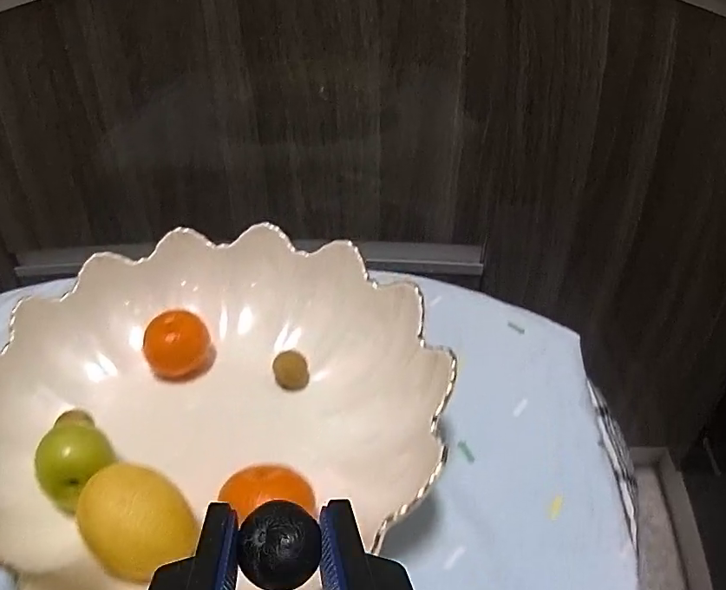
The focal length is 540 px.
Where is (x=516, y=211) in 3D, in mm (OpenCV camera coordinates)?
(162, -90, 545)

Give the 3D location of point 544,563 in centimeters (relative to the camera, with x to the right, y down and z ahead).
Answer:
(9.7, 13.0, 23.7)

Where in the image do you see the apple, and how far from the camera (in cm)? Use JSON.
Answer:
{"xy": [67, 462], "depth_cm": 23.2}

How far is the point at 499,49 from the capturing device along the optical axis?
44.5 cm

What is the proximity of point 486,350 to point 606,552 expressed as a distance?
0.531 feet

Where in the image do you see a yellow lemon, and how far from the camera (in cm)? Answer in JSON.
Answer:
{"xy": [134, 521], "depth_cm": 20.2}

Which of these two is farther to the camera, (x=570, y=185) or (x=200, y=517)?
(x=570, y=185)

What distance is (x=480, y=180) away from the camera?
1.727ft

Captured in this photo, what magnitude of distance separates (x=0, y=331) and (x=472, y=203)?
0.463 metres

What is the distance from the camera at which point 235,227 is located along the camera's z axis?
1.856ft

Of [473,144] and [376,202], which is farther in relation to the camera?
[376,202]

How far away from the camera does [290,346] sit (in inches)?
13.75

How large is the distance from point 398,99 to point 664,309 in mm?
414

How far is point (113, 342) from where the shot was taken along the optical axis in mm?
339

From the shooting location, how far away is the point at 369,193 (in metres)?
0.542

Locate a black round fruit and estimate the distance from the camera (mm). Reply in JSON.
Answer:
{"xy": [280, 551], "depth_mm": 101}

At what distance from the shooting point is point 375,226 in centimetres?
56.3

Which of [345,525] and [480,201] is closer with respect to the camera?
[345,525]

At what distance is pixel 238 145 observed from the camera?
0.508 m

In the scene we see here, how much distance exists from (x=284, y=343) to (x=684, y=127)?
0.461 metres
